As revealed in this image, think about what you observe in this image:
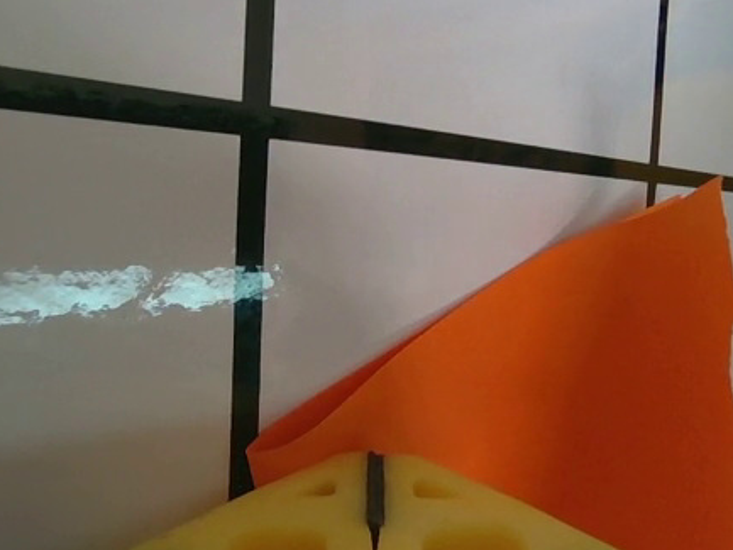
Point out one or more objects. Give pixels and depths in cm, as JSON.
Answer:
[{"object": "paper", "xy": [589, 393], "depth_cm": 12.7}]

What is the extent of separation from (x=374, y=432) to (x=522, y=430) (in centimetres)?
3.4

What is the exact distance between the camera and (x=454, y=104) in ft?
0.335

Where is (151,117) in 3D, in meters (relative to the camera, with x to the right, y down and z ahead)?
(-0.023, -0.017, 0.072)

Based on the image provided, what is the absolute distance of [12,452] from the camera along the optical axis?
0.067 m

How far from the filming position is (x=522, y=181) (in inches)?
4.53

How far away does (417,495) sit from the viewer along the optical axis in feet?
0.267

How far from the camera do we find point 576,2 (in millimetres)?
120

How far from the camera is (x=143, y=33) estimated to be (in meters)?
0.070

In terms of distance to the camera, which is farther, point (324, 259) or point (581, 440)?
point (581, 440)

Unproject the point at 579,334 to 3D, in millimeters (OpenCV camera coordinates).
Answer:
(40, 11, 125)

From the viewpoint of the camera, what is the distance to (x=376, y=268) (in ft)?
0.314

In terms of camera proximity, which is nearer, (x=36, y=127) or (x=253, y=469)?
(x=36, y=127)

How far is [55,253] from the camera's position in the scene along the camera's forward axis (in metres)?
0.067

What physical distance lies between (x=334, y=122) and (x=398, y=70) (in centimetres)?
1.4

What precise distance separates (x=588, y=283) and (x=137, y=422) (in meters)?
0.085

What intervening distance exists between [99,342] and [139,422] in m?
0.011

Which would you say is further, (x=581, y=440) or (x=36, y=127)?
(x=581, y=440)
